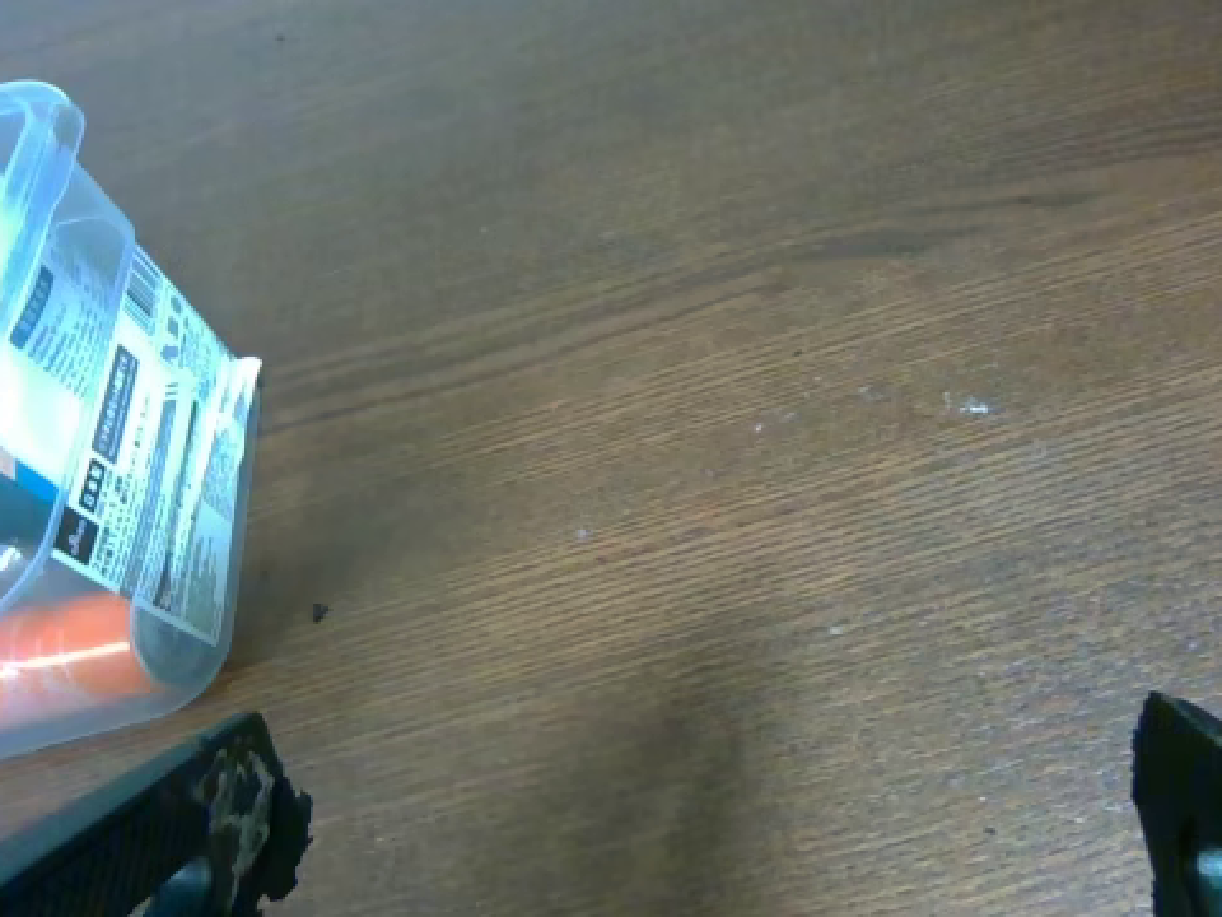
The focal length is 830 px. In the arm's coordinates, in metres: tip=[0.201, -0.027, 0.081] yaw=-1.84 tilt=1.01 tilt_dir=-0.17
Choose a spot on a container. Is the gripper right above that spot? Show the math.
Container: pixel (59, 393)
Going straight down, the gripper lands at: (741, 860)
Gap right in the picture ≈ -0.134 m
Gap up in the picture ≈ 0.081 m
Picture right, in the arm's axes = (cos(yaw), sin(yaw)) = (cos(-1.84), sin(-1.84)) = (-0.266, -0.964)
Picture up, in the arm's axes = (-sin(yaw), cos(yaw)) = (0.964, -0.266)
Move = gap right × picture right + gap up × picture up = -0.134 × (-0.266, -0.964) + 0.081 × (0.964, -0.266) = (0.114, 0.108) m
New position = tip + move = (0.201, -0.027) + (0.114, 0.108) = (0.315, 0.081) m
Distance to move = √(0.114² + 0.108²) = 0.157 m
Lined up (within 0.02 m)? 0.157 ≥ 0.02, so no
